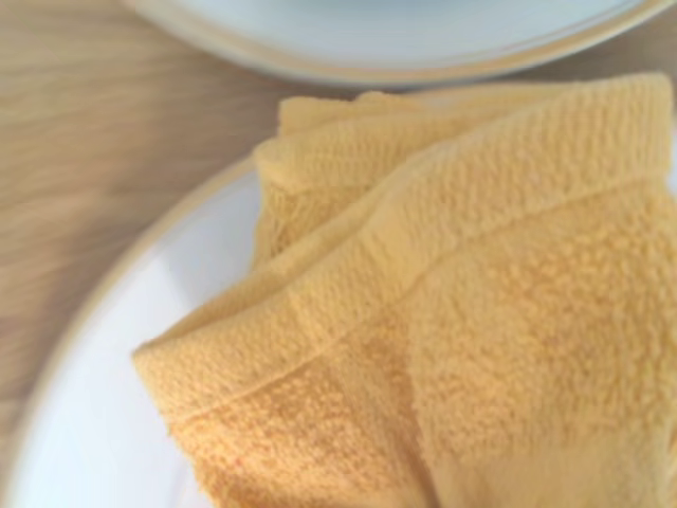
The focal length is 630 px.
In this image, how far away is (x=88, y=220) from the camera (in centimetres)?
18.8

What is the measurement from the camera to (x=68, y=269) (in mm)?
187

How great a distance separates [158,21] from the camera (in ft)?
0.618

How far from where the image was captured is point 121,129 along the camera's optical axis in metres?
0.189

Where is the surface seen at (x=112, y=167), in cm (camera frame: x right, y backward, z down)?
(-7.0, -18.9, -2.7)

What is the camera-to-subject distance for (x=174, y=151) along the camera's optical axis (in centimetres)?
18.9

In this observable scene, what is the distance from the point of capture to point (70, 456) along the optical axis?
171mm

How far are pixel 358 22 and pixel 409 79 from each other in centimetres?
2.2

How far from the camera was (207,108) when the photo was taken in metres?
0.189

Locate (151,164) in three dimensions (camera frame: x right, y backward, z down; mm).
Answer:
(-58, -189, -28)

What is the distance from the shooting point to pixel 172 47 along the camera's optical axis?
190 millimetres

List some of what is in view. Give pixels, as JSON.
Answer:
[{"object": "cloth", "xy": [476, 318]}, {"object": "plate", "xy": [117, 360]}]

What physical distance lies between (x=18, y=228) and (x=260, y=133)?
0.077 m

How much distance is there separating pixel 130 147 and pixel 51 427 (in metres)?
0.082
